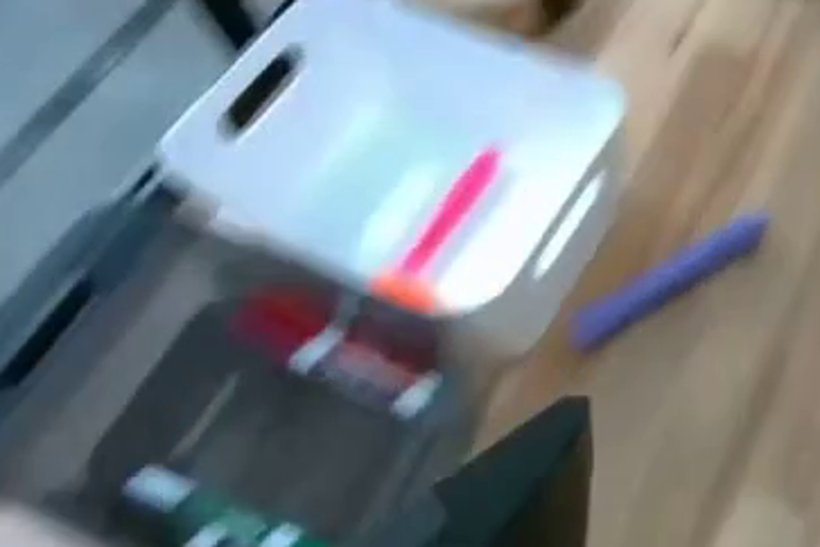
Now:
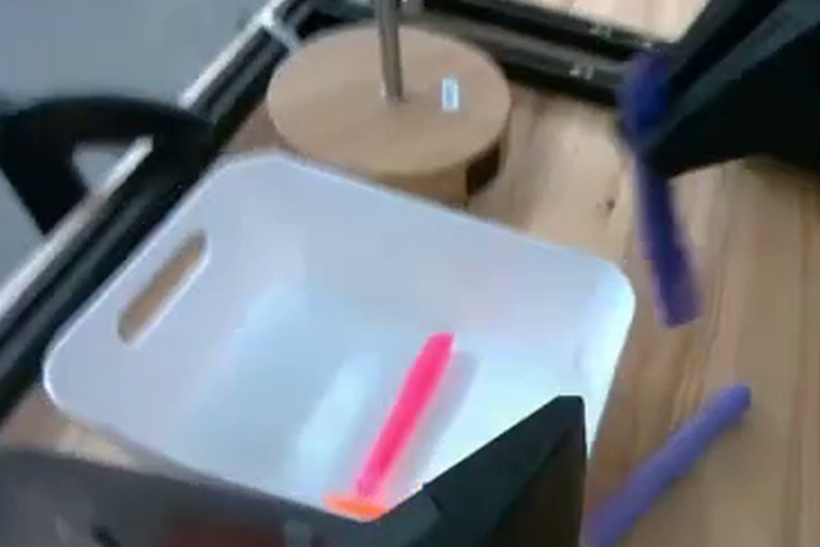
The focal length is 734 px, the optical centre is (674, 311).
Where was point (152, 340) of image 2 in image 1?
[252, 141]
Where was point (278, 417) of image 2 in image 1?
[356, 208]
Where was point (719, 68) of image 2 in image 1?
moved
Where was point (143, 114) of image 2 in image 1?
out of view
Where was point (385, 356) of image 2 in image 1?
[445, 165]
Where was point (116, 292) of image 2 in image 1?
[212, 99]
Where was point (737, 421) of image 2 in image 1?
[754, 249]
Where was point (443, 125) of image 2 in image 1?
out of view
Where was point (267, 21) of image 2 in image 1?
out of view
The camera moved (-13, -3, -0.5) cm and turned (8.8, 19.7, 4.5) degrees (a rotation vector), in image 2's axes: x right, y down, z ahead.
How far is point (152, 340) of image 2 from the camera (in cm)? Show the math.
Same point in image 1: (252, 141)
Lens distortion: small
With the camera's turn undone = (252, 141) rotated by (-8.8, -19.7, -4.5) degrees = (-182, 276)
Shift in x = -182 - 152 = -334 px
Pixels from centre = -182 - 674 = -856 px
Depth = (focal length * move right - pixels from centre * move ahead) / shift = (734 * (-13) - (-856) * (-0.5)) / (-334) = (-9542 - 428) / (-334) = -9970 / (-334) = 29.9 cm
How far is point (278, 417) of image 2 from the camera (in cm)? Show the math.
Same point in image 1: (356, 208)
Lens distortion: small
With the camera's turn undone = (356, 208) rotated by (-8.8, -19.7, -4.5) degrees = (-14, 354)
Shift in x = -14 - 278 = -292 px
Pixels from centre = -14 - 674 = -688 px
Depth = (focal length * move right - pixels from centre * move ahead) / shift = (734 * (-13) - (-688) * (-0.5)) / (-292) = (-9542 - 344) / (-292) = -9886 / (-292) = 33.9 cm
